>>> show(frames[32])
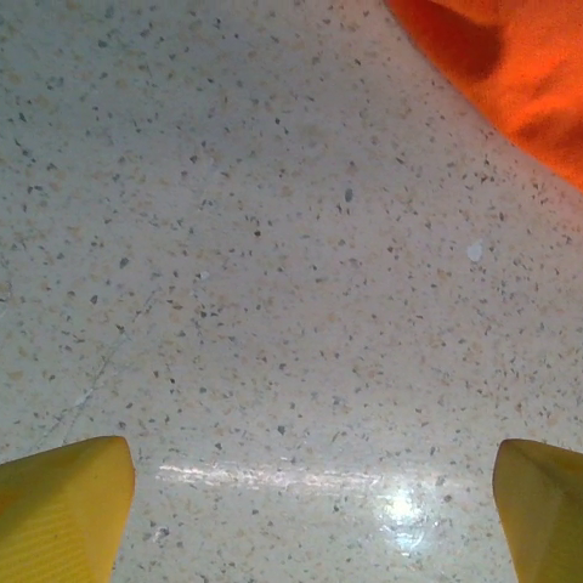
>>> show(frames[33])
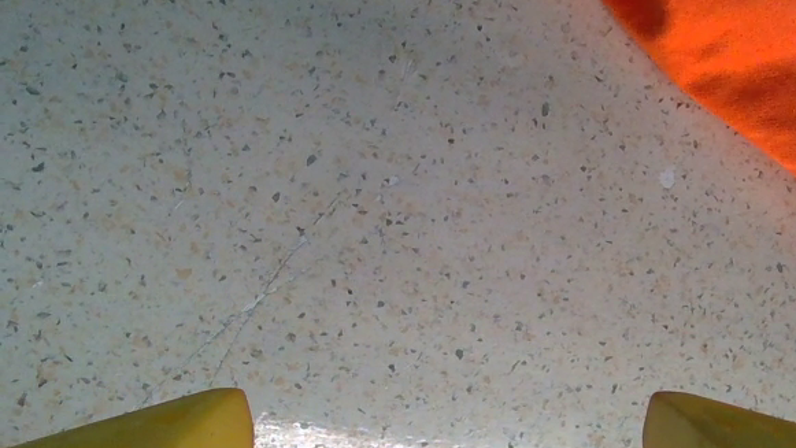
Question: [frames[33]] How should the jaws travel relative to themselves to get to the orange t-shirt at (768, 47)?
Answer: right 124 millimeters, up 41 millimeters, forward 149 millimeters

